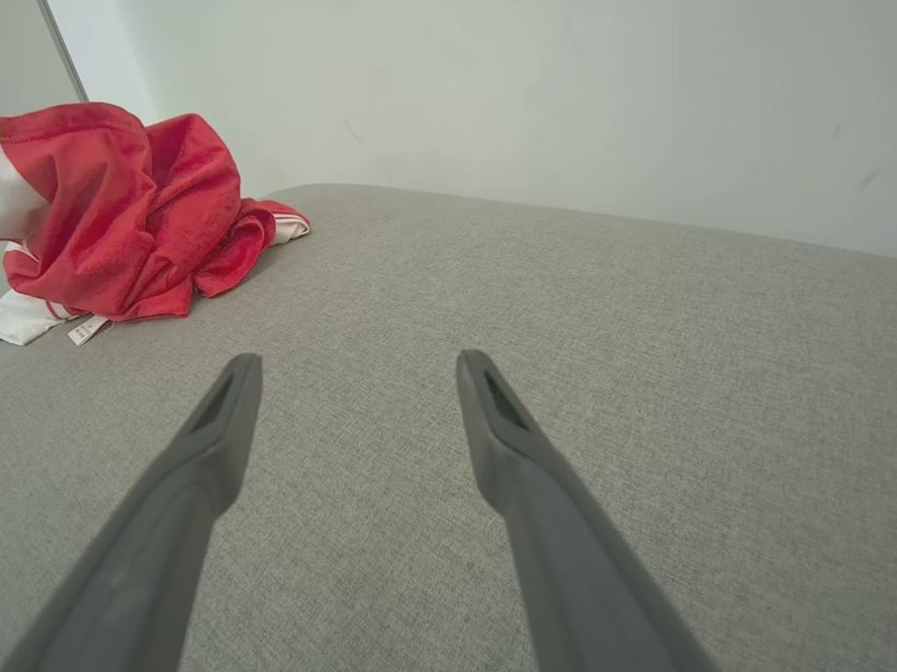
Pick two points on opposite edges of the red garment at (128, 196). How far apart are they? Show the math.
Real span ~ 14.0 cm
Endpoints: (121, 109), (139, 317)
Apparent span = sqrt((139 - 121)**2 + (317 - 109)**2) = 209 px
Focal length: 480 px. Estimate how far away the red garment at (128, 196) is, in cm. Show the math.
Distance = focal length * real span / apparent span = 480 * 14.0 / 209 = 32.2 cm
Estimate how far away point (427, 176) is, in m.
0.656
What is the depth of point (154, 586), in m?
0.061
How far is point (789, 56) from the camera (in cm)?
36.9
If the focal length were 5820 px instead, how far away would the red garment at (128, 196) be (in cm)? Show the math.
Distance = focal length * real span / apparent span = 5820 * 14.0 / 209 = 389.9 cm
